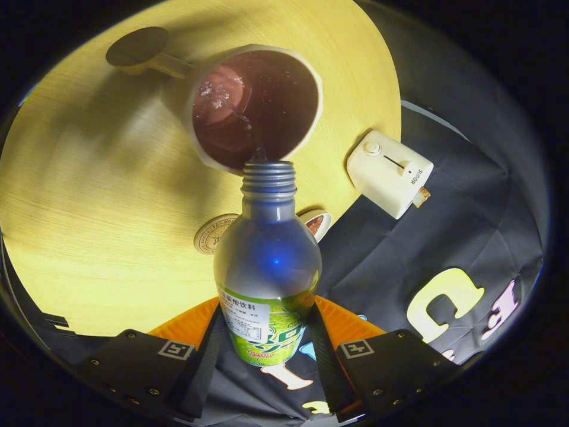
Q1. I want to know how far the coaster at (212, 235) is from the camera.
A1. 0.332 m

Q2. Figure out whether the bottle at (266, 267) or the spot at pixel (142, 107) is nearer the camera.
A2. The bottle at (266, 267)

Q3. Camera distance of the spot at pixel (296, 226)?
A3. 0.100 m

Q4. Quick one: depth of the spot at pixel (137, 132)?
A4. 0.147 m

